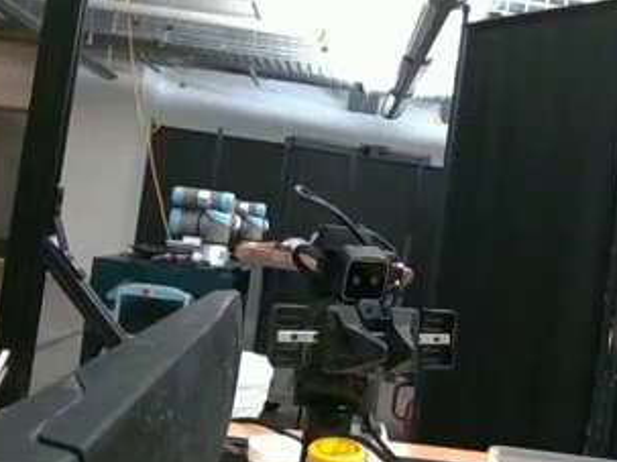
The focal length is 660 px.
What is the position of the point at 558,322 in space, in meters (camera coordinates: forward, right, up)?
(1.474, 0.573, -0.209)

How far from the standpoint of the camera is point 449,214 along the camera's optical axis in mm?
1760

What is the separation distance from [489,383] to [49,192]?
1197mm

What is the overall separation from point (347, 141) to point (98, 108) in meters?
1.833

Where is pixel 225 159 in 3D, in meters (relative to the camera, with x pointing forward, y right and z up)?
(4.550, -0.555, 0.489)

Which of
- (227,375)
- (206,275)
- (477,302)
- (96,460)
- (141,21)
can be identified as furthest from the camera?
(141,21)

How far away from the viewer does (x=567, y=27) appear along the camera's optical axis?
1502mm

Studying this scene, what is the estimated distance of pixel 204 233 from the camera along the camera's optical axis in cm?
364.9

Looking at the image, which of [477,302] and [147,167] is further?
[147,167]

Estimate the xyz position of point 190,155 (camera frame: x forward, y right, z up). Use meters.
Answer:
(4.569, -0.790, 0.517)

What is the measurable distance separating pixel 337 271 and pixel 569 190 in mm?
1005

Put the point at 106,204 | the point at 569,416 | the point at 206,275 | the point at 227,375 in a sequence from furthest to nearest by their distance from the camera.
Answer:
the point at 106,204 → the point at 206,275 → the point at 569,416 → the point at 227,375

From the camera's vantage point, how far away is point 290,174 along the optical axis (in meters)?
4.498

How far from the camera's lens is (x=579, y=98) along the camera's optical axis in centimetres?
146.6

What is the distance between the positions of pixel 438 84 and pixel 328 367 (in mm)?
4279

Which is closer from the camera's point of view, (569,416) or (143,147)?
(569,416)

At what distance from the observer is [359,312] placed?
622 mm

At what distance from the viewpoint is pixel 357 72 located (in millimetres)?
4634

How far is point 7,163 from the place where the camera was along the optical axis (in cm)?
471.7

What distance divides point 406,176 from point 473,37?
266.5 cm

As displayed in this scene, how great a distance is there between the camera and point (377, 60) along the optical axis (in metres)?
4.568

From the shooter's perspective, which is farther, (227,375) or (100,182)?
(100,182)

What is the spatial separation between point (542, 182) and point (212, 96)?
152.55 inches
